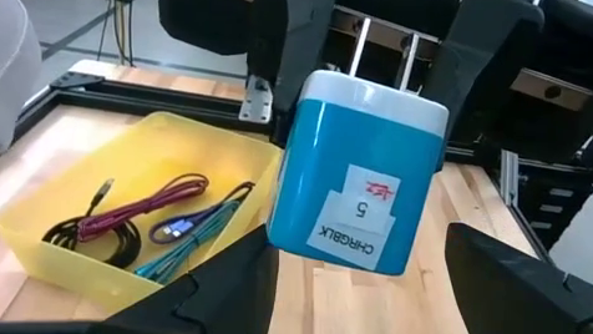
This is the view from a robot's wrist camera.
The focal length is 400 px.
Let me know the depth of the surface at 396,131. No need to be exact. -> Roughly 78 millimetres.
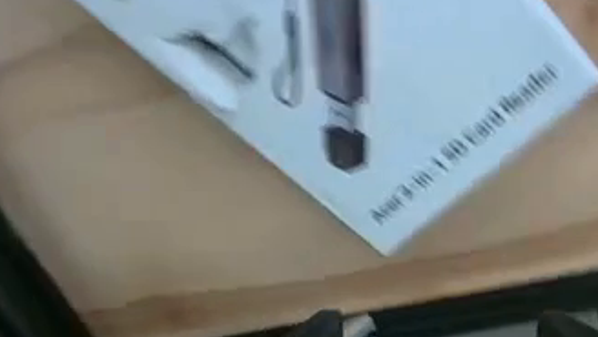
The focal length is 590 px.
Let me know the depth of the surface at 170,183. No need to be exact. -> Roughly 196 millimetres.
